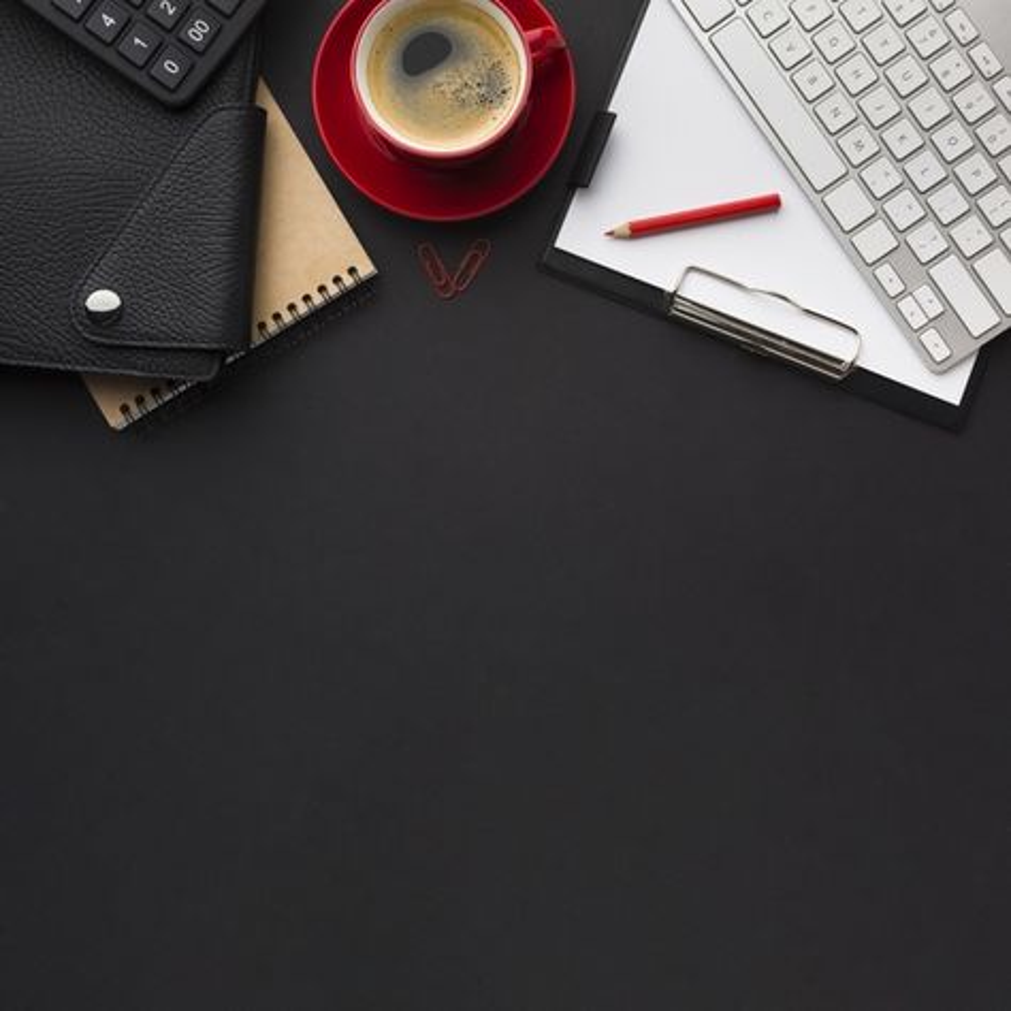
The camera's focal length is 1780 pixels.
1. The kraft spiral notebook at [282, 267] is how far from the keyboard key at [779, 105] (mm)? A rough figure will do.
253
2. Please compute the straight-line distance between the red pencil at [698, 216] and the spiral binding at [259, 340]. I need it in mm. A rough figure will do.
222
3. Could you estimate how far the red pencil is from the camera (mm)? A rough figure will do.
865
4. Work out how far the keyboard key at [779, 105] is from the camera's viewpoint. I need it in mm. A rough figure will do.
863
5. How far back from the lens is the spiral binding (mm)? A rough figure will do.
869
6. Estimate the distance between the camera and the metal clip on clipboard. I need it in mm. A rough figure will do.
872
